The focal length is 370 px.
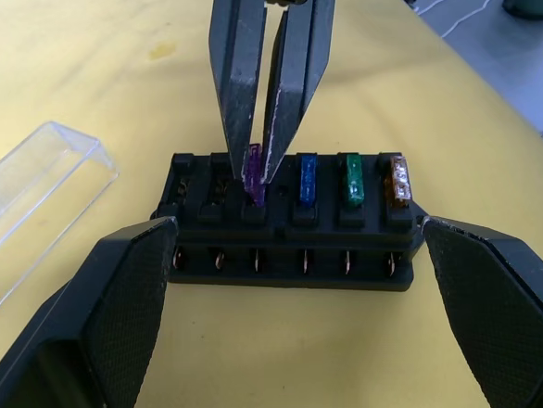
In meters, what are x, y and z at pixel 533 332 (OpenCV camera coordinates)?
(0.044, 0.022, 0.062)

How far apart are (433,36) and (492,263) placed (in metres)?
0.228

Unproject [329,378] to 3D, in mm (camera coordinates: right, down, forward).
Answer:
(20, 60, 125)

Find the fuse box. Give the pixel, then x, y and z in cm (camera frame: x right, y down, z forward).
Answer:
(291, 246), at (0.7, 1.5, 13.2)

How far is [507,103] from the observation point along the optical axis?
0.205 m

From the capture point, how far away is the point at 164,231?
0.091 meters

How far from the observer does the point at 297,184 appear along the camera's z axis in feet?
0.447

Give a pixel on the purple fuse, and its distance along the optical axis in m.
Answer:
(256, 172), 0.126 m

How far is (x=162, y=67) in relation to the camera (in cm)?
24.5

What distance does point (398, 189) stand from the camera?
0.423ft

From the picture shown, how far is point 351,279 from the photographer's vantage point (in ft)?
0.453

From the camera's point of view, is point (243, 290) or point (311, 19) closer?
point (311, 19)

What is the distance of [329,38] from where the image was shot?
4.34 inches

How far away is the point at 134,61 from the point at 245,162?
0.180 m

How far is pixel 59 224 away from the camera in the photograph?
17.0 centimetres

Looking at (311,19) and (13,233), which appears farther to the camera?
(13,233)

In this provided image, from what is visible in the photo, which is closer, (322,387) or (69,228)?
(322,387)

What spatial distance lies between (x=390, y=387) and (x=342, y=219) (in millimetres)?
57

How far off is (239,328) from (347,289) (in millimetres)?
45
